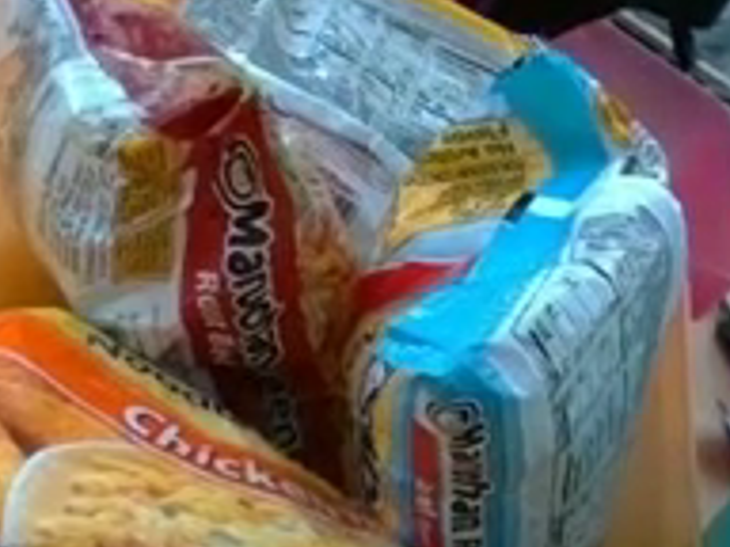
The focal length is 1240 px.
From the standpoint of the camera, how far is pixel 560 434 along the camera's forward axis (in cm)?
22.5

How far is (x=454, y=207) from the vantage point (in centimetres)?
27.8

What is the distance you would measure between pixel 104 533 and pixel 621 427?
0.10 metres

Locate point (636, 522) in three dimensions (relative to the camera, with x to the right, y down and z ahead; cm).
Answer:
(6.2, 5.7, 28.4)

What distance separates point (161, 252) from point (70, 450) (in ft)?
0.18

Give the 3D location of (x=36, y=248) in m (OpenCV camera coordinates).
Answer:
(-0.070, -0.005, 0.258)

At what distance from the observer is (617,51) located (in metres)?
0.56

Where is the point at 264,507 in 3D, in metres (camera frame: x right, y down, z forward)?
(-0.019, 0.043, 0.224)

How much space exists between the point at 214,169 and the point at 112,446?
60 millimetres

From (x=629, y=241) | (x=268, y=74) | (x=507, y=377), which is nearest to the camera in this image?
(x=507, y=377)

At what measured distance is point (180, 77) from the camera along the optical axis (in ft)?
0.83

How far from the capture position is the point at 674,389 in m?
0.29

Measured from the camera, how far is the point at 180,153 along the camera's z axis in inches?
9.52

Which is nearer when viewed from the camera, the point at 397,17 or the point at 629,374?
the point at 629,374

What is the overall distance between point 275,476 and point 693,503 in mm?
100

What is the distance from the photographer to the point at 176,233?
0.818 feet

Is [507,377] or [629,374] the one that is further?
[629,374]

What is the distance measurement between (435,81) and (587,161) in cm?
9.2

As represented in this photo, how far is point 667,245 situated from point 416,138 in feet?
0.35

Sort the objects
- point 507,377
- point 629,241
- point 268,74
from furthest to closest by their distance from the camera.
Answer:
1. point 268,74
2. point 629,241
3. point 507,377

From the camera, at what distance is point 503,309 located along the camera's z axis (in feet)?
0.71

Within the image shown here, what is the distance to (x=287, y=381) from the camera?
0.906 ft

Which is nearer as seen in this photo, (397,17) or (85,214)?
(85,214)
